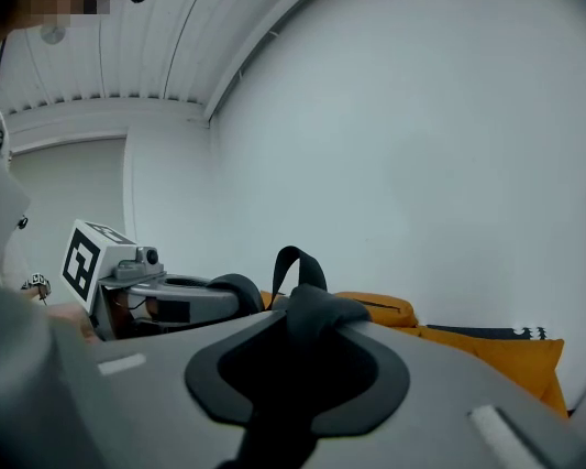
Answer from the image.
How far off is the point at column 262, row 117 from whoever took this picture? A rough figure will do.
=> 110 cm
Say the depth of the point at column 256, row 265. A rough figure will do.
=> 137 cm
What's the camera depth reading for the point at column 233, row 128? A rough figure will do.
=> 144 cm
